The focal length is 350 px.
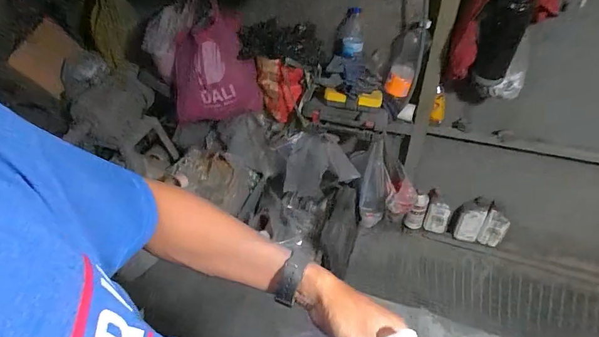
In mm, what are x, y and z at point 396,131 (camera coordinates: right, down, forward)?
(367, -139, 1344)

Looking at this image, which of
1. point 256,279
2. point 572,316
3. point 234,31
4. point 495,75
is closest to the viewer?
point 256,279

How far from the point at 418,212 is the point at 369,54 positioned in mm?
706

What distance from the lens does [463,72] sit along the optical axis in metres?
1.075

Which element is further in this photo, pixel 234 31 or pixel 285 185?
pixel 285 185

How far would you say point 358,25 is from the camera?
121.9 centimetres

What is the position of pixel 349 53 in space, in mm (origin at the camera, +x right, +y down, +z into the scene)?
(167, -386, 1191)

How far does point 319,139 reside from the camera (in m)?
1.314

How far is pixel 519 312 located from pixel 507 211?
390 mm

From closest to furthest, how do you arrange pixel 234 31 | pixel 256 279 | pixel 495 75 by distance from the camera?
1. pixel 256 279
2. pixel 495 75
3. pixel 234 31

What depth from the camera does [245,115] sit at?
135.1 cm

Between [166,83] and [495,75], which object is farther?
[166,83]

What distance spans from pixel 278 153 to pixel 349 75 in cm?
42.7

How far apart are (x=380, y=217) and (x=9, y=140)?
52.67 inches

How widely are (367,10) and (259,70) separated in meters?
0.422

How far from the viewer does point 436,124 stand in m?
1.270

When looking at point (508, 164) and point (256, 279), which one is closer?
point (256, 279)

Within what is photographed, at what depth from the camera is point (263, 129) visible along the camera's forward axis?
1378 mm

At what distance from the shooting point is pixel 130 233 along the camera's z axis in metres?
0.356

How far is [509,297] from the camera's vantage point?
138.3cm

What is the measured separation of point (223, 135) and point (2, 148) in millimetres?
1235

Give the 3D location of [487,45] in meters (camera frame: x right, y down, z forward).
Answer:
(0.521, -0.342, 0.985)

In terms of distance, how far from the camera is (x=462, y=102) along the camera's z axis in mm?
1222
